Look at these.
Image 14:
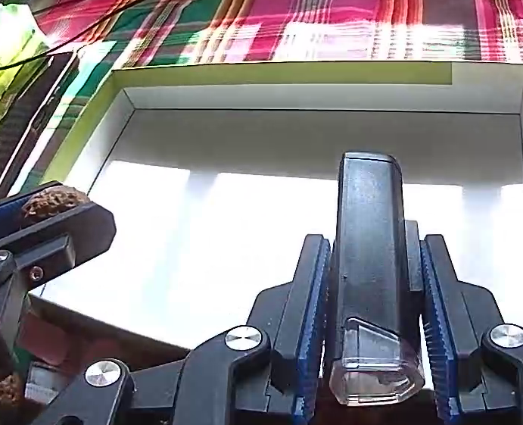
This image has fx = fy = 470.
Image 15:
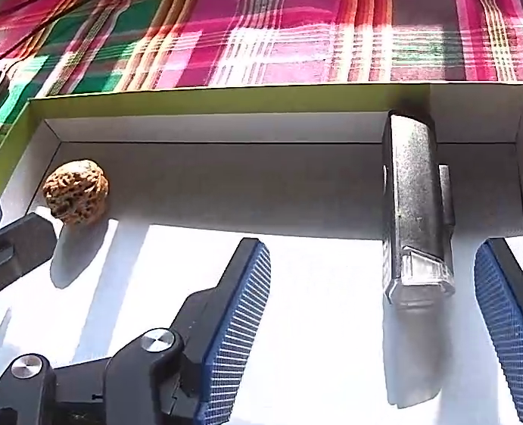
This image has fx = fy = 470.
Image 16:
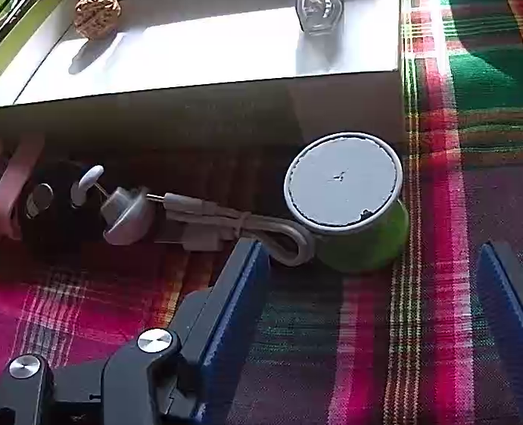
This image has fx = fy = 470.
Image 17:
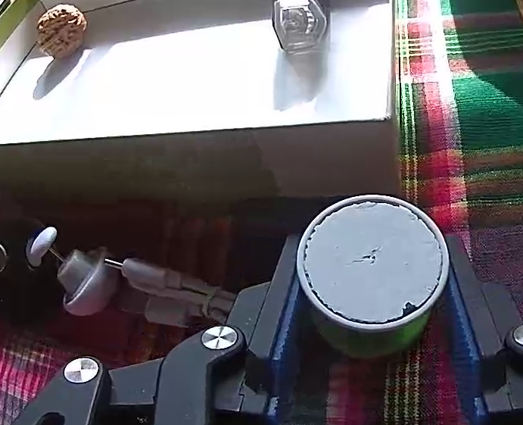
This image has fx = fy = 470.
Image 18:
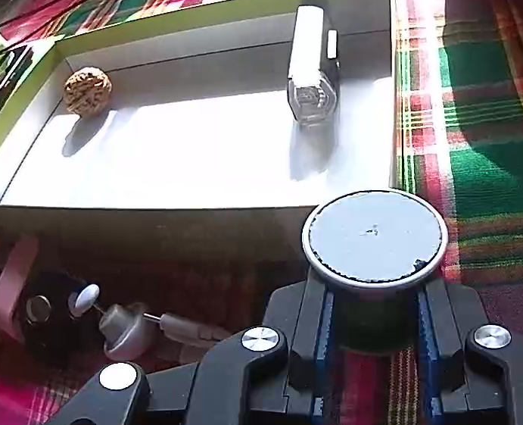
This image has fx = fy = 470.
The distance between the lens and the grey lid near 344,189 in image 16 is 0.126 m.
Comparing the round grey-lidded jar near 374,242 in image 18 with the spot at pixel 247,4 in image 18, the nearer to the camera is the round grey-lidded jar near 374,242 in image 18.
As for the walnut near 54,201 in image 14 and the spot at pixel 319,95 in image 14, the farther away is the spot at pixel 319,95 in image 14.
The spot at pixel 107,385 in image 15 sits 0.076 m from the camera.
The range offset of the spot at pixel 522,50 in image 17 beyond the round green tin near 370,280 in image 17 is 0.054 m.
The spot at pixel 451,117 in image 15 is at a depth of 0.161 m.
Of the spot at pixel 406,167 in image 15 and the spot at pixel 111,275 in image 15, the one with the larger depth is the spot at pixel 111,275 in image 15.
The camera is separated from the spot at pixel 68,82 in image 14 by 0.347 m.
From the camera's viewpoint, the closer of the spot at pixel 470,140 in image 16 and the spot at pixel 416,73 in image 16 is the spot at pixel 470,140 in image 16.
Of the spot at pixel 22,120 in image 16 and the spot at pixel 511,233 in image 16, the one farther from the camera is the spot at pixel 22,120 in image 16.
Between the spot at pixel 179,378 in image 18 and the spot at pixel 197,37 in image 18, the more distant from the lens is the spot at pixel 197,37 in image 18.
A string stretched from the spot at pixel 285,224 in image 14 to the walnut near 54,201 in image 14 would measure 0.105 m.
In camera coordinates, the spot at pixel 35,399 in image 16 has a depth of 0.071 m.
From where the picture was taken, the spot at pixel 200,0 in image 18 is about 0.336 m away.
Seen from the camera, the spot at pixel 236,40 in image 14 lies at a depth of 0.308 m.
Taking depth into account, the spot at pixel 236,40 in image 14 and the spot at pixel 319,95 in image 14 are 0.105 m apart.
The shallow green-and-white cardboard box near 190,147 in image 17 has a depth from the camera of 0.136 m.
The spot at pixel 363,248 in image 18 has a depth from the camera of 0.102 m.
